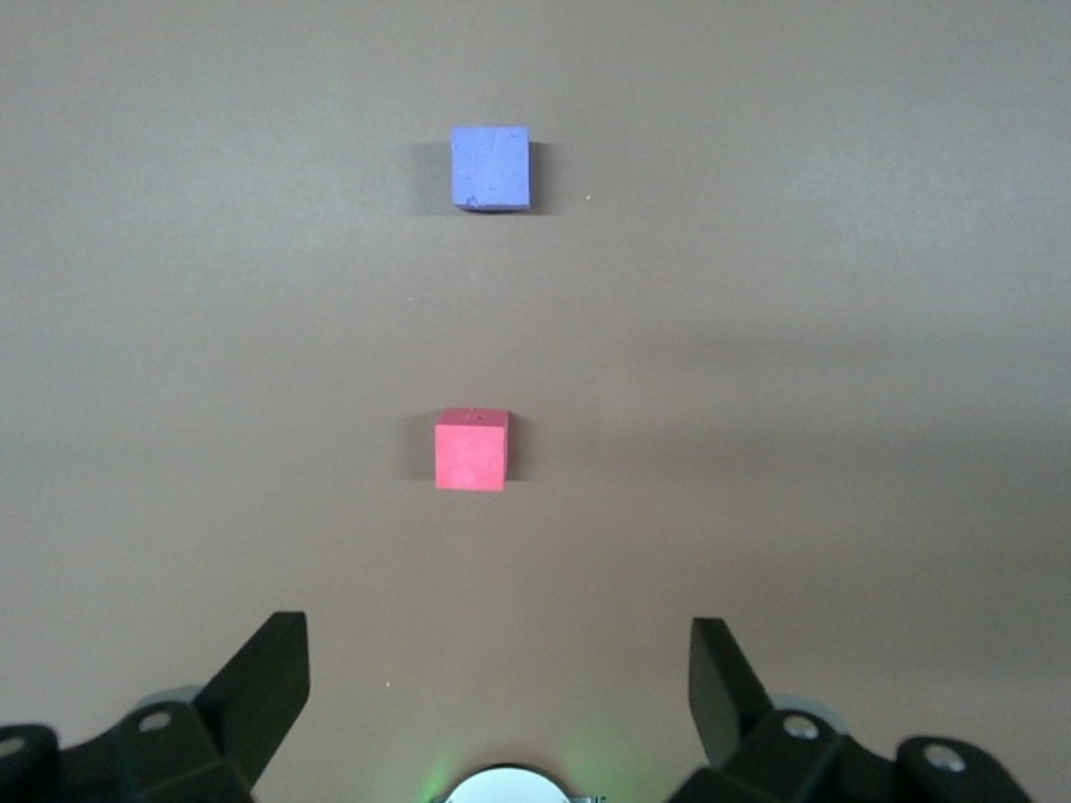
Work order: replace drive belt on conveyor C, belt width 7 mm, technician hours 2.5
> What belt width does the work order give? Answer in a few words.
7 mm
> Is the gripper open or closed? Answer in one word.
Open
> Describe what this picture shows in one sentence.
A blue cube and a pink cube sit on a plain grey-beige surface, with two black gripper fingers at the bottom of the view.
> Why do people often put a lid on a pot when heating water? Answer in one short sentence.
A lid keeps heat in so the water boils faster.
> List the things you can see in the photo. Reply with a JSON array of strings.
["blue cube", "pink cube", "two black gripper fingers", "white rounded object at the bottom edge", "plain grey-beige surface"]
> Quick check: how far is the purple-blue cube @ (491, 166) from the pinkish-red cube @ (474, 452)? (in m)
0.236
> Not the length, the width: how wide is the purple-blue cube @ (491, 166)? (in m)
0.063
